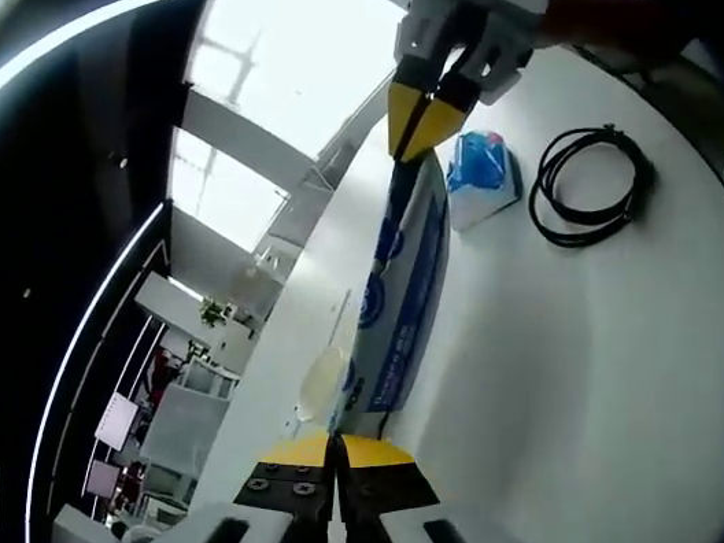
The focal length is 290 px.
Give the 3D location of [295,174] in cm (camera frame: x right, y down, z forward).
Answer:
(-72.1, -108.5, 305.2)

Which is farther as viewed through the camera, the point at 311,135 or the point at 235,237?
the point at 235,237

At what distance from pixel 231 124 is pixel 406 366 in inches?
130.02

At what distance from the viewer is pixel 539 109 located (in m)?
0.33

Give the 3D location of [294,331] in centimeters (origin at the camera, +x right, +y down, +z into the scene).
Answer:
(-16.3, 14.2, 67.5)

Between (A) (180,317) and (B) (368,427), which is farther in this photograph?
(A) (180,317)

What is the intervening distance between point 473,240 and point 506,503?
26.7cm

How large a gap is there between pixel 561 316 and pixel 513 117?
1.193 ft

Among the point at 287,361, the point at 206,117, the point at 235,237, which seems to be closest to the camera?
the point at 287,361

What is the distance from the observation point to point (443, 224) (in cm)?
18.3

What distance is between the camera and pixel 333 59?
1937mm

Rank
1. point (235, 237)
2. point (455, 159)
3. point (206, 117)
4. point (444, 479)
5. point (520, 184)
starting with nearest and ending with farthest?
1. point (444, 479)
2. point (520, 184)
3. point (455, 159)
4. point (206, 117)
5. point (235, 237)

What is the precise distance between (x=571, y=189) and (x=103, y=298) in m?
5.39

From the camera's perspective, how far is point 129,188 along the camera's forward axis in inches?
109.03

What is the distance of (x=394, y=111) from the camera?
0.15m

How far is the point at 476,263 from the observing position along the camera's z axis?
0.955 feet

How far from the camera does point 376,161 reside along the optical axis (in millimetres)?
1009

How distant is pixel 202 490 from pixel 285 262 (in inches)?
100.40

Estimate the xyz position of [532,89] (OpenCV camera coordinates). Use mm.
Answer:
(300, -324, 368)

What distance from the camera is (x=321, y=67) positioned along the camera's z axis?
2.03m

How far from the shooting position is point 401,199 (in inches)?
6.17

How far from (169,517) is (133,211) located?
4076 millimetres

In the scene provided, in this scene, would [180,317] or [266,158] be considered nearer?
[266,158]
